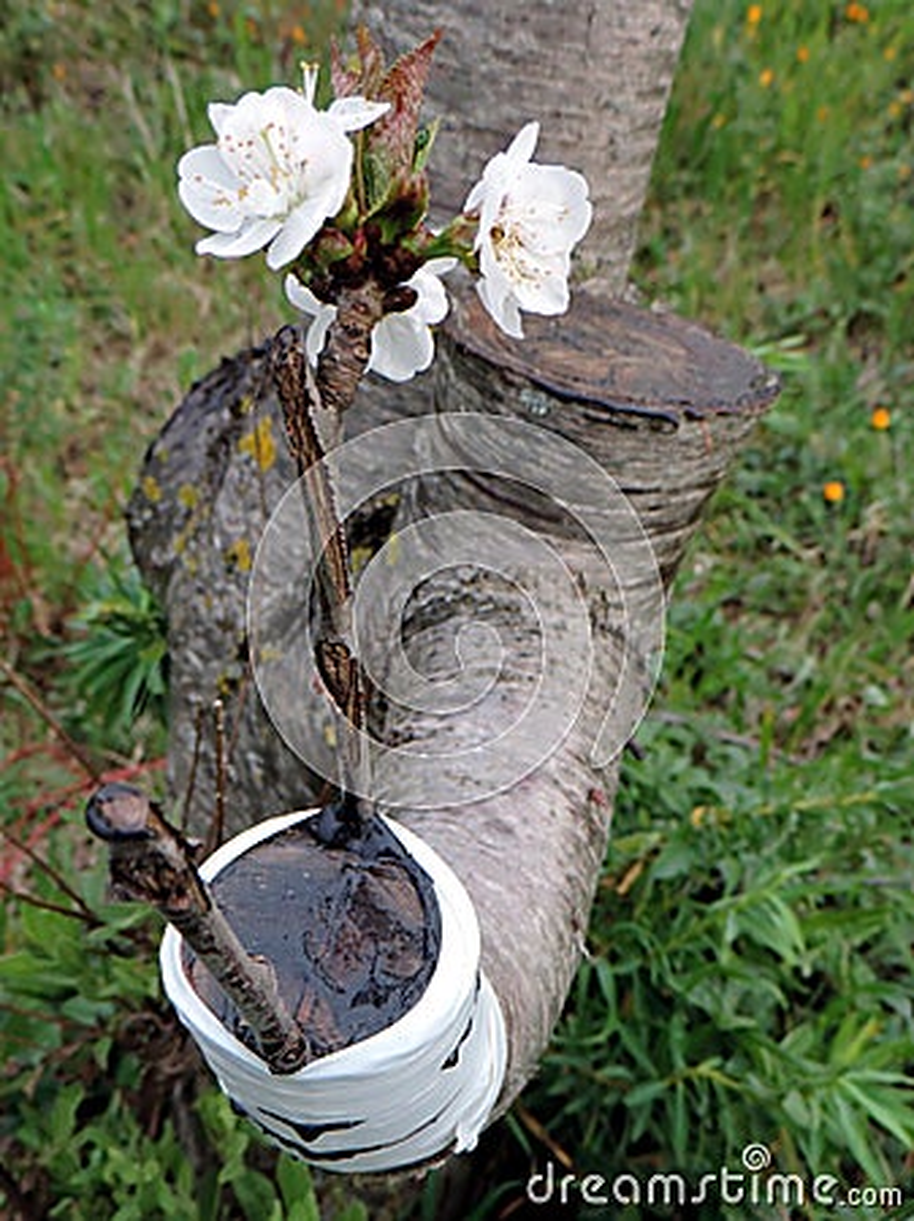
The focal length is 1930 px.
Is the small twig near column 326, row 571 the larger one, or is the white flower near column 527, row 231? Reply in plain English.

The bigger one is the small twig.

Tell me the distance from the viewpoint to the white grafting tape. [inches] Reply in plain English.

The white grafting tape sits about 14 inches away.

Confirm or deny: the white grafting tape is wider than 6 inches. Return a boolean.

false

